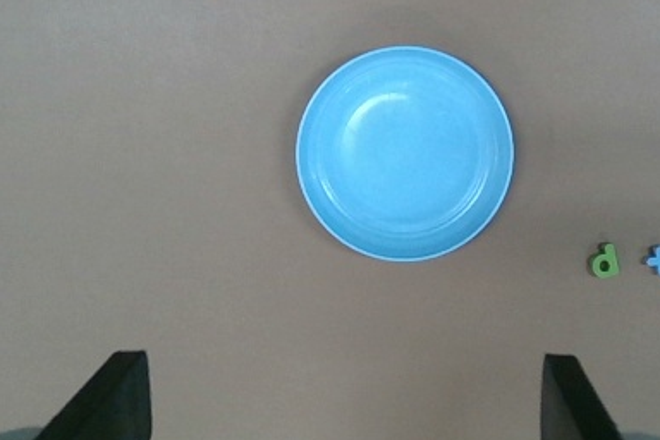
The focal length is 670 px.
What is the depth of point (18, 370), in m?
0.655
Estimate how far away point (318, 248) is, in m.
0.646
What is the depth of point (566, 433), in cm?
12.8
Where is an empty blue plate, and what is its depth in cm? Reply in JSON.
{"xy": [403, 152], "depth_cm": 63.0}
